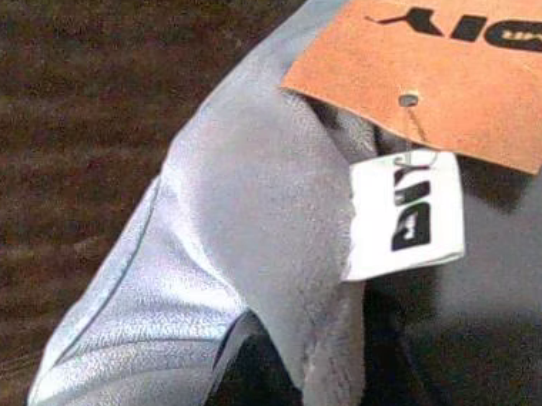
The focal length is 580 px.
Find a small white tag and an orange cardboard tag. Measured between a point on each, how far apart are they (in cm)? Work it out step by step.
Small white tag: at (408, 205), depth ~ 8.2 cm
Orange cardboard tag: at (481, 20), depth ~ 10.8 cm
Offset across the image ~ 4.3 cm
Depth offset = 10.8 - 8.2 = 2.6 cm
Total distance = sqrt(offset across the image**2 + depth offset**2) = sqrt(4.3**2 + 2.6**2) = 5.0 cm
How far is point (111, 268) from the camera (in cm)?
13.2
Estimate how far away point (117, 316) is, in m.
0.120
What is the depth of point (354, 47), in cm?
10.8
